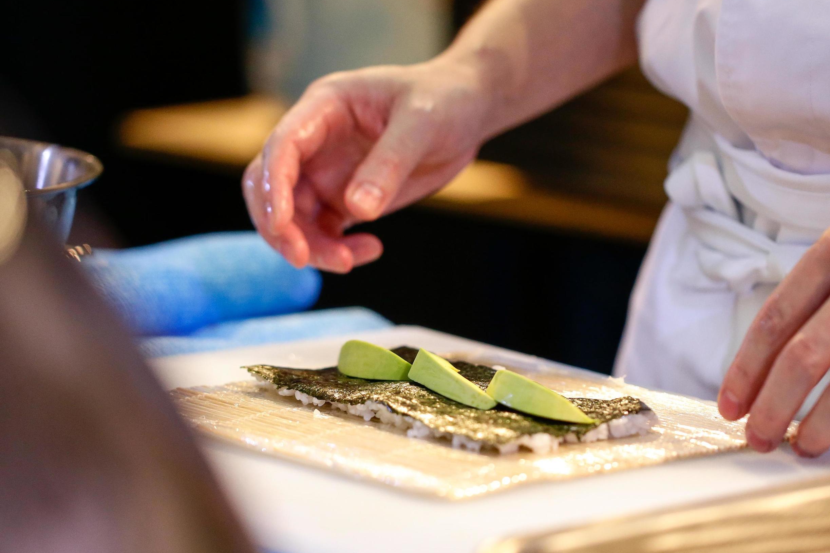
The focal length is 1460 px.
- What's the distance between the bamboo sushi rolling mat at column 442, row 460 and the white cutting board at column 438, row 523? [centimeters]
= 6.7
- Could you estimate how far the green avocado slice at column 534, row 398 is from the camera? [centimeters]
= 69.4
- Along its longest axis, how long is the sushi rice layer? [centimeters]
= 19.4
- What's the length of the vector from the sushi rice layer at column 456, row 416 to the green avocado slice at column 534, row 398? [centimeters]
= 3.8
